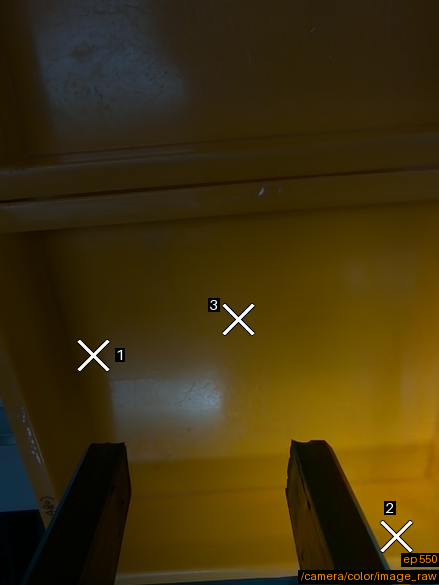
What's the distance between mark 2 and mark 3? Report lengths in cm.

About 22.8 centimeters apart.

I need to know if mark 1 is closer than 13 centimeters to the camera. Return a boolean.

False

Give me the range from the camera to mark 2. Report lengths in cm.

29.6 centimeters or so.

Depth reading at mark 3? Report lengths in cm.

Looks like 27.3 centimeters.

